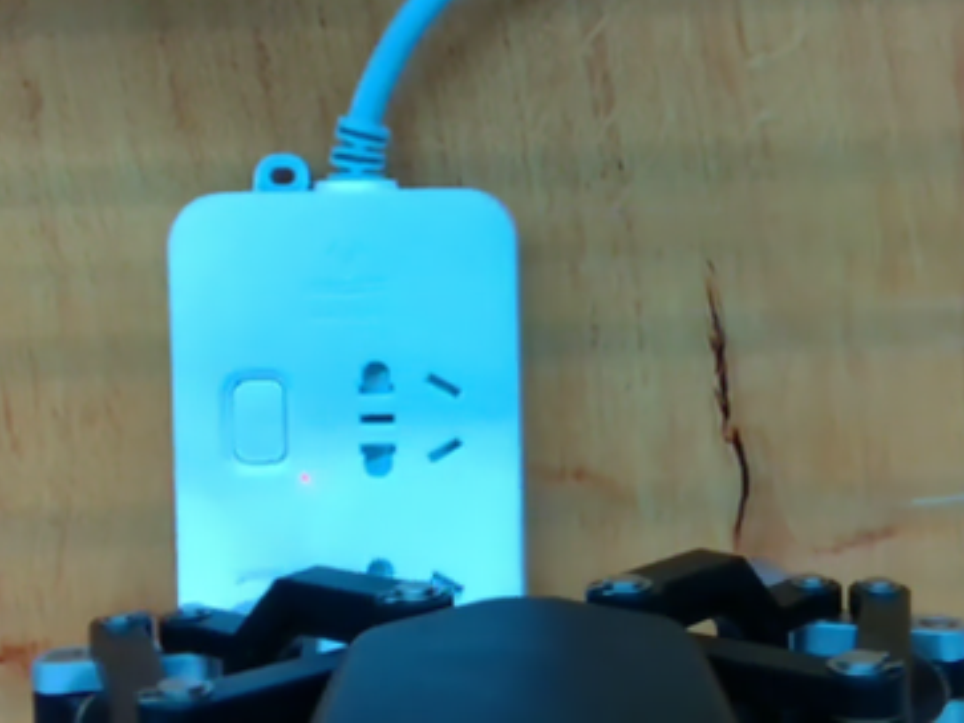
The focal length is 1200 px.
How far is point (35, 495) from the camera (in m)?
0.286
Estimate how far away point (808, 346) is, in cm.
28.5
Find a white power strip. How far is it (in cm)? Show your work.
Location: (343, 280)
Opposite edges: (172, 383), (517, 374)
Size in the image = √((517 − 172)² + (383 − 374)²) = 345 px
Real size ≈ 7.3 cm
Depth = focal length × real size ÷ size in the image = 1200 × 7.3 ÷ 345 = 25.4 cm
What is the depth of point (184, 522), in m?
0.255
